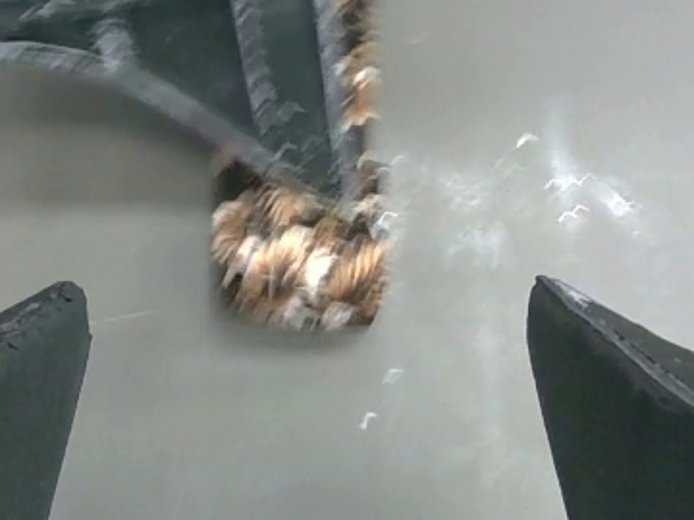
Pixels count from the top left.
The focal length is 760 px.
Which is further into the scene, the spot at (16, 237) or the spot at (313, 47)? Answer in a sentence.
Out of the spot at (16, 237) and the spot at (313, 47), the one further from the camera is the spot at (16, 237).
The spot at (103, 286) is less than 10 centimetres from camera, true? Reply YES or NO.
NO
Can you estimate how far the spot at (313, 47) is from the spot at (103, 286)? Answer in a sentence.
Between the spot at (103, 286) and the spot at (313, 47), the distance is 11.2 centimetres.
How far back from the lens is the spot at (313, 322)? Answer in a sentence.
Relative to the camera, the spot at (313, 322) sits at a depth of 24.5 centimetres.
